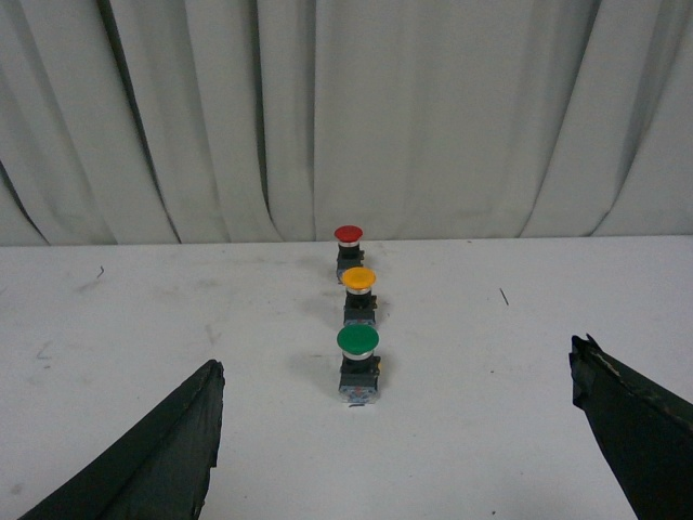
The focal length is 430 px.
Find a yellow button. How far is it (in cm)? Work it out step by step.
Position in the image: (357, 278)
Endpoints: (342, 278), (375, 278)
Size in the image = 375 − 342 = 33 px
Real size ≈ 3.6 cm
Distance from the camera = focal length × real size / size in the image = 430 × 3.6 / 33 = 46.9 cm
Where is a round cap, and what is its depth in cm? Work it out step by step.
Position in the image: (357, 340)
Endpoints: (337, 339), (378, 339)
Size in the image = 378 − 337 = 41 px
Real size ≈ 3.8 cm
Distance from the camera = focal length × real size / size in the image = 430 × 3.8 / 41 = 39.9 cm
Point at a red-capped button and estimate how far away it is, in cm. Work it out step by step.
Position in the image: (348, 233)
Endpoints: (335, 234), (362, 234)
Size in the image = 362 − 335 = 27 px
Real size ≈ 3.6 cm
Distance from the camera = focal length × real size / size in the image = 430 × 3.6 / 27 = 57.3 cm
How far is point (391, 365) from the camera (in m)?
0.47
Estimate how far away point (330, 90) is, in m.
0.56
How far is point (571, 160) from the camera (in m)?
0.61
